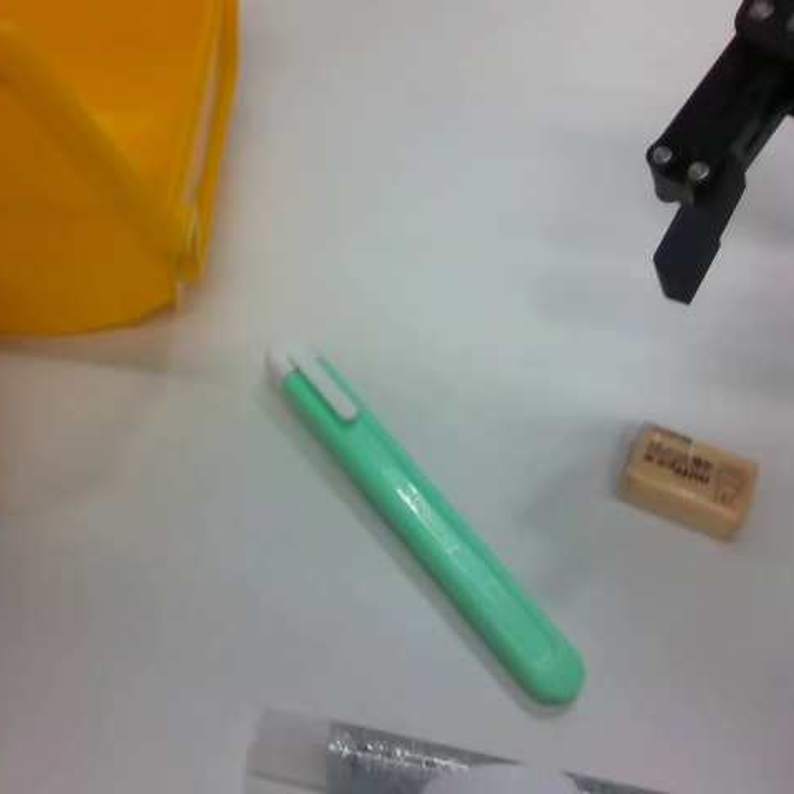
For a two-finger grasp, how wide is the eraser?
2.3 centimeters

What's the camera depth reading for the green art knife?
26.9 centimeters

